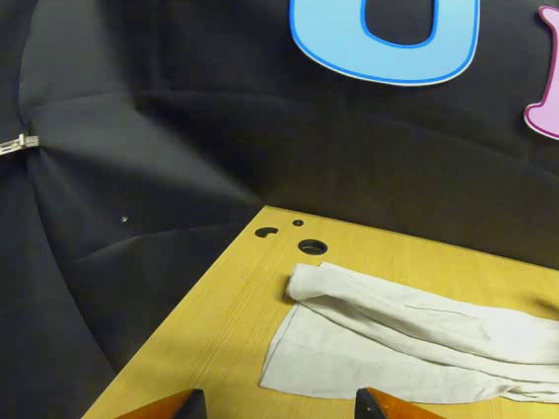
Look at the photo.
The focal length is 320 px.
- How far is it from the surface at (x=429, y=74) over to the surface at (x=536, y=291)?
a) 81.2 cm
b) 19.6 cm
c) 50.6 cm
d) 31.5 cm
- c
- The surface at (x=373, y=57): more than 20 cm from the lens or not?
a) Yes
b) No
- a
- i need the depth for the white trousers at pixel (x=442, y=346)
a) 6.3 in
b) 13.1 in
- b
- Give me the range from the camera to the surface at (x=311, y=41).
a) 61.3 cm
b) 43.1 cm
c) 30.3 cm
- b
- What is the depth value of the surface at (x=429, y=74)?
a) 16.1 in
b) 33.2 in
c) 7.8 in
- a
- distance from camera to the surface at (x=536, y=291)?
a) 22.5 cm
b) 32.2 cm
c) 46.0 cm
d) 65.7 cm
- c
